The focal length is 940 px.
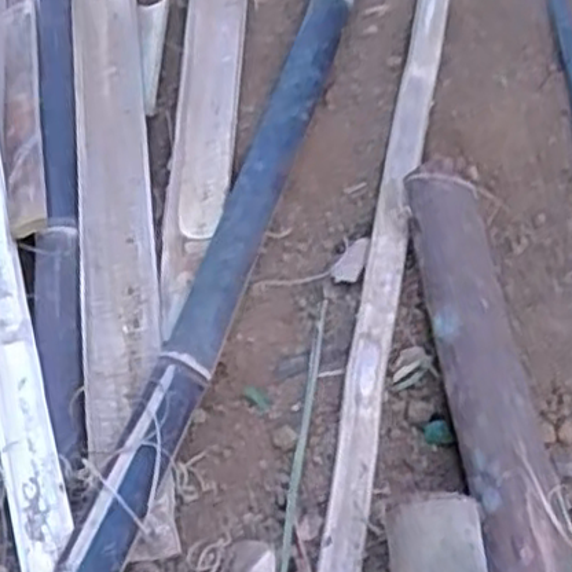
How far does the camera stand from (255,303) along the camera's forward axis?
0.798 metres

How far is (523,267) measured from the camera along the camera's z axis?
2.724 feet

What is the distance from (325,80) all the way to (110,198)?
246 mm

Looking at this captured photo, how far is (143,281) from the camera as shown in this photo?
782 millimetres

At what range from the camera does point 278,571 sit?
633 millimetres

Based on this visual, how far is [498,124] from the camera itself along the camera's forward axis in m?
0.938

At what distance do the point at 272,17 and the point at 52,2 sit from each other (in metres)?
0.224

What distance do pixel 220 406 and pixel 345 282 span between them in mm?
155

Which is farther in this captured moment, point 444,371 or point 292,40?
point 292,40

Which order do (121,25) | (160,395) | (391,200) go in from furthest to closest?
(121,25)
(391,200)
(160,395)

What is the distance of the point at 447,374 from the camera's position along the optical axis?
0.725m

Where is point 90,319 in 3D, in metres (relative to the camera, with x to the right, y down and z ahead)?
(-0.157, 0.027, 0.744)

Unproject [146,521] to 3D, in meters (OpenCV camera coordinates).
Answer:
(-0.099, 0.167, 0.647)

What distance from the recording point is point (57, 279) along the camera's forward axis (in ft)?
2.502

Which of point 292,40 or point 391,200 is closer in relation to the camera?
point 391,200

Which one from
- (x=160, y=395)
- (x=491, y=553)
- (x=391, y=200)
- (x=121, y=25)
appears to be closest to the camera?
(x=491, y=553)

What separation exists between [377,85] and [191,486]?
1.539 ft

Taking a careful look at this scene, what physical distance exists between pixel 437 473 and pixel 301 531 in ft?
0.384

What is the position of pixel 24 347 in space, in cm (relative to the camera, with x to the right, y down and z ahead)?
(-20.6, 4.8, 72.1)

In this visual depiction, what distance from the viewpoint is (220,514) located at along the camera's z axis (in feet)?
2.239

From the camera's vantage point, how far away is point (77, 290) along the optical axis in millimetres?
756

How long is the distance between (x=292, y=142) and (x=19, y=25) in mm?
295

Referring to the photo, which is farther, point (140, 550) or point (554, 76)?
point (554, 76)
